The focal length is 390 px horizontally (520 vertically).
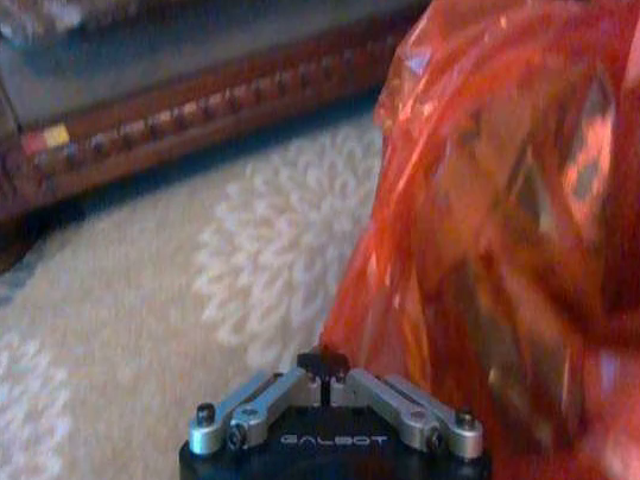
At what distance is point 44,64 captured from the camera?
48.8 cm

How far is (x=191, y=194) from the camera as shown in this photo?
2.172 ft

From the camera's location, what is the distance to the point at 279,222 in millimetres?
594

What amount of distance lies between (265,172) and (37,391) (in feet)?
1.327

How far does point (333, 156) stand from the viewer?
0.692 m

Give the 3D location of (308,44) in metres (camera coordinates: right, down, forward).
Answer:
(-0.019, -0.233, 0.611)

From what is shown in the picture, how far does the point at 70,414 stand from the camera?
1.392 feet

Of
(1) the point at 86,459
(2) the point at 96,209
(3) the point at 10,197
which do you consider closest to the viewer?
(1) the point at 86,459

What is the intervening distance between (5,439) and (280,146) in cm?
51.1

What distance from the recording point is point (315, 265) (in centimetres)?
53.5

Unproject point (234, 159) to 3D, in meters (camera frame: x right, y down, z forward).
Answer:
(-0.159, -0.112, 0.709)

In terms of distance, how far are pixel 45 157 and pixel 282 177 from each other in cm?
35.2

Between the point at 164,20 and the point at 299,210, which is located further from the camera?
the point at 299,210

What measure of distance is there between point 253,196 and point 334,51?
222mm

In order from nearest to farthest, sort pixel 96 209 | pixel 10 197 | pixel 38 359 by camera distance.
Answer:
pixel 38 359, pixel 10 197, pixel 96 209

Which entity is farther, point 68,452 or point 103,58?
point 103,58

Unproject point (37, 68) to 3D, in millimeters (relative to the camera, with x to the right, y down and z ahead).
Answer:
(-373, -170, 487)

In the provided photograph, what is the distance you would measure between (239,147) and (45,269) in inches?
13.99

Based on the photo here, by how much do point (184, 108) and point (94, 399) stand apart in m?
0.323

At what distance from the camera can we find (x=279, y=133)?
75.4cm

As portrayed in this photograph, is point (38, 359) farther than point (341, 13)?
No

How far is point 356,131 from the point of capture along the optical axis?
0.738 metres

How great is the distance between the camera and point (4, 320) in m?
0.523
